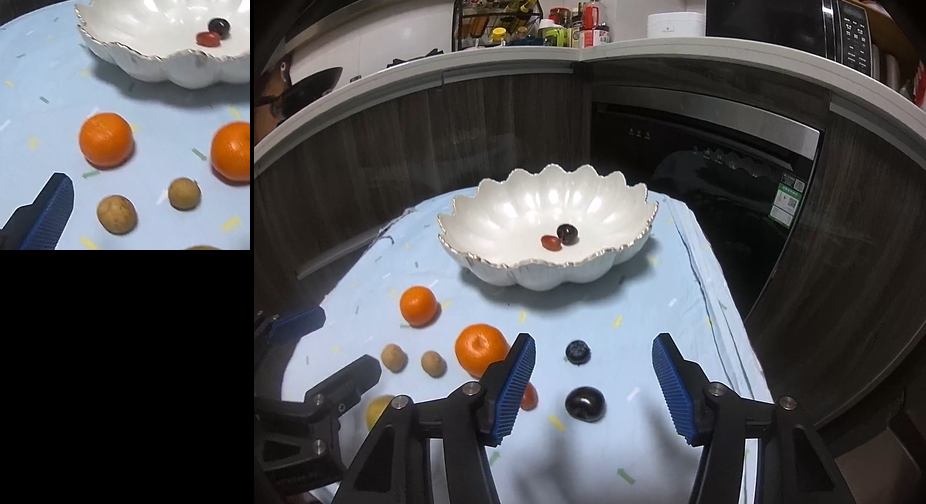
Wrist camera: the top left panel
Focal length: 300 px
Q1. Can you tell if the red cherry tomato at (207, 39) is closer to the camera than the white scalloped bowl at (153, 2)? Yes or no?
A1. Yes

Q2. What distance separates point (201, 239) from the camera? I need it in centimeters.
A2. Roughly 18.6 centimeters.

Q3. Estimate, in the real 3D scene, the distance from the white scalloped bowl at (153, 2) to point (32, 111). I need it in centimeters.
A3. Close to 24.2 centimeters.

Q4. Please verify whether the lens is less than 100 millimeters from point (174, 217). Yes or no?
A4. No

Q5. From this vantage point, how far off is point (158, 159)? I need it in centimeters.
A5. Around 24.2 centimeters.

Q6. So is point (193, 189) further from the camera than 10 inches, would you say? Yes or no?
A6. No

